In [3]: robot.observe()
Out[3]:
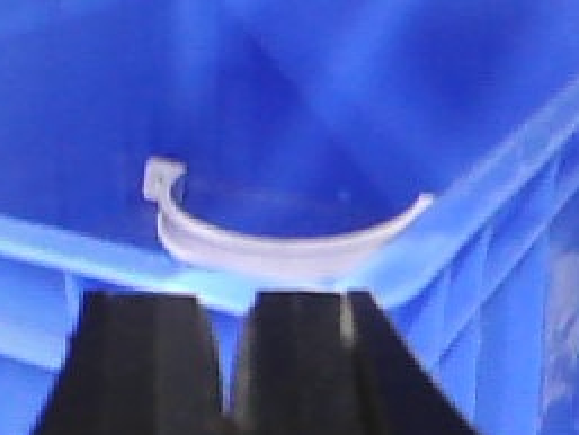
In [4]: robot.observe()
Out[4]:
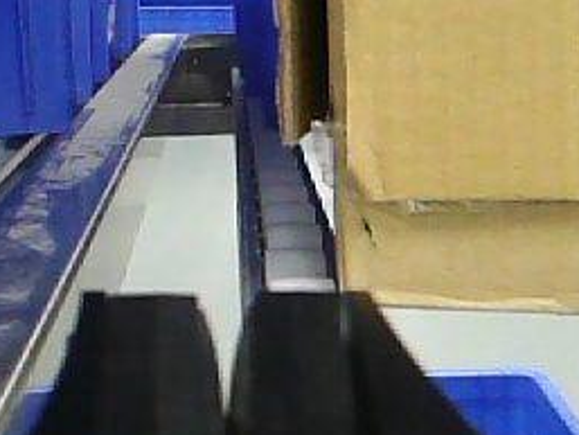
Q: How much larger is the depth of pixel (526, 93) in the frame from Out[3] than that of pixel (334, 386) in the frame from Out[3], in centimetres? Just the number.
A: 50.0
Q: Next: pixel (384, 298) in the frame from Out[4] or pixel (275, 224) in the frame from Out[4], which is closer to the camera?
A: pixel (384, 298) in the frame from Out[4]
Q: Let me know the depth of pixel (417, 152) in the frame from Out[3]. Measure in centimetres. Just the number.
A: 63.9
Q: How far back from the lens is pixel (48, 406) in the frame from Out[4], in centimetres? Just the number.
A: 9.2
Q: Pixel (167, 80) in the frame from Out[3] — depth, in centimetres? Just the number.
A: 68.1
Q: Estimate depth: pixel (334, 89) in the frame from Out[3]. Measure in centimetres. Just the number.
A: 65.0
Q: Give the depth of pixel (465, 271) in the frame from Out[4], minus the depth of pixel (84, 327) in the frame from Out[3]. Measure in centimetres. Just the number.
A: 23.6
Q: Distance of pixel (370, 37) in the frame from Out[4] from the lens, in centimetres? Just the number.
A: 31.5
